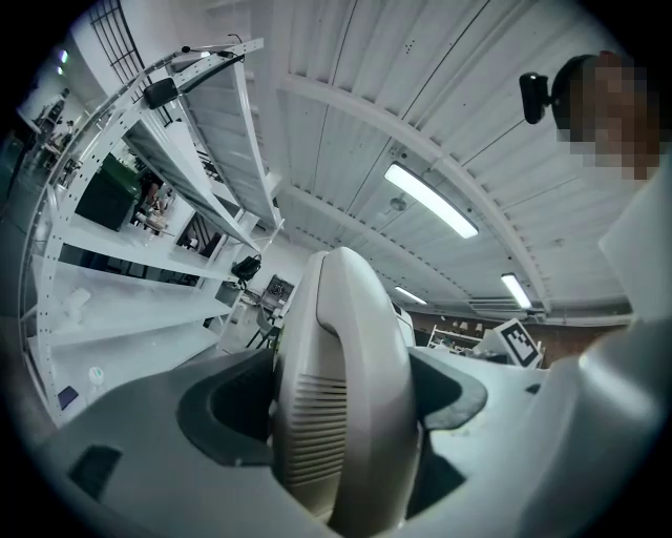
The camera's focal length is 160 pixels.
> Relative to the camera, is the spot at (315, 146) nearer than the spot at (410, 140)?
No.
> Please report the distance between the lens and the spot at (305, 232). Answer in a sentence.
The range from the camera to the spot at (305, 232) is 4.81 m.
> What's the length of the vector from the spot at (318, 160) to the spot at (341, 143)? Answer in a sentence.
The actual distance between the spot at (318, 160) and the spot at (341, 143) is close to 0.52 m.
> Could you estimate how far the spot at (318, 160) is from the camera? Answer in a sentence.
The range from the camera to the spot at (318, 160) is 2.02 m.
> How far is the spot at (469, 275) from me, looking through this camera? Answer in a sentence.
The range from the camera to the spot at (469, 275) is 2.81 m.
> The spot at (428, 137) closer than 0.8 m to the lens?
No.
